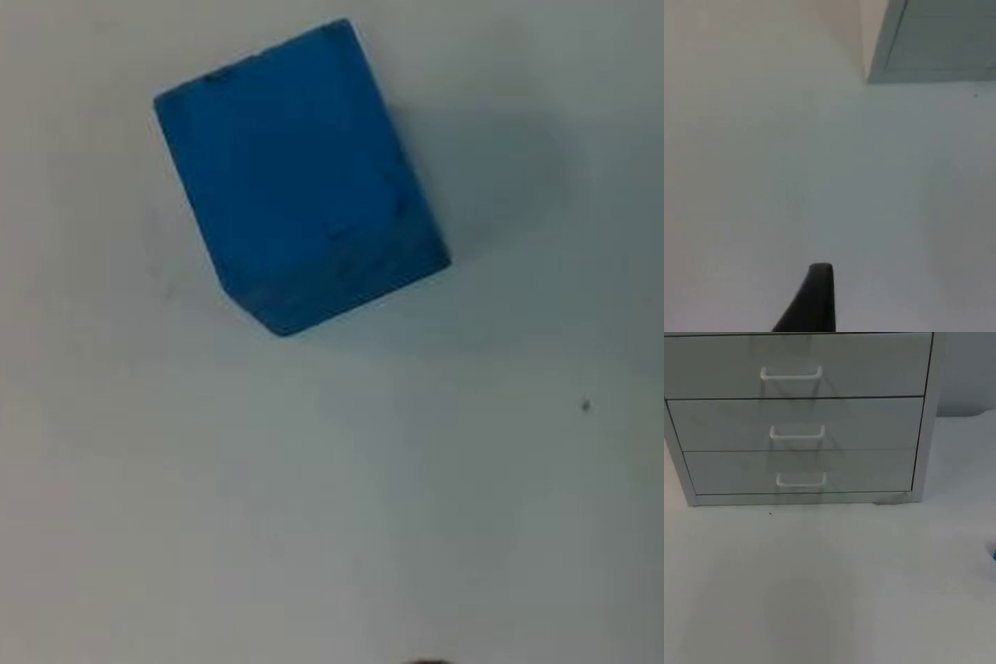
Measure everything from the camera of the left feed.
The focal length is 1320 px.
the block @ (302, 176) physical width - 5 centimeters.
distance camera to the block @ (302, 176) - 30 centimeters.
